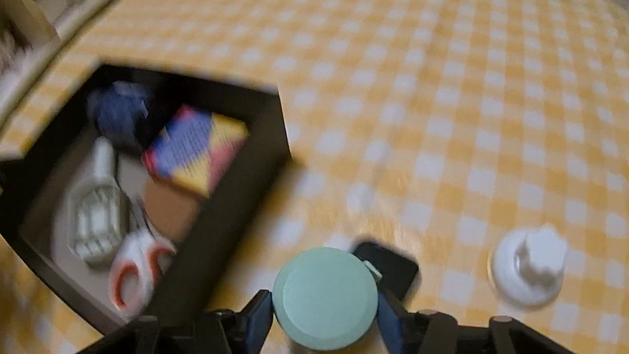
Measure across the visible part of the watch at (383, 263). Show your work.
True size: about 4.4 cm
Edges: (355, 243), (413, 285)
Size in the image = sqrt((413 - 355)^2 + (285 - 243)^2) = 72 px
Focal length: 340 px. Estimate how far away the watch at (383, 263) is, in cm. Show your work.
Distance = focal length * true size / size in the image = 340 * 4.4 / 72 = 20.8 cm
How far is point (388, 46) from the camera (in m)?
0.31
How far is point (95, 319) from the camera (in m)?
0.16
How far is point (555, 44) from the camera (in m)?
0.28
